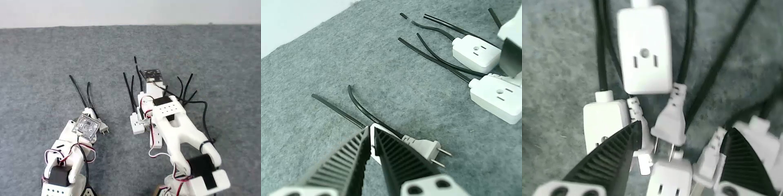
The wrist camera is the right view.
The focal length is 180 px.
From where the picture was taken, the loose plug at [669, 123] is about 0.121 m away.
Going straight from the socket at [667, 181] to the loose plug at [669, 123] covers 0.041 m.
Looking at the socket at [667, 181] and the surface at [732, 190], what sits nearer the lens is the surface at [732, 190].
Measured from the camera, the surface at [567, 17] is 0.130 m away.
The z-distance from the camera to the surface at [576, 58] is 0.134 m.
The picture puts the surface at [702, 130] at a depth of 0.137 m.
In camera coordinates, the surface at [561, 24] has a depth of 0.131 m.
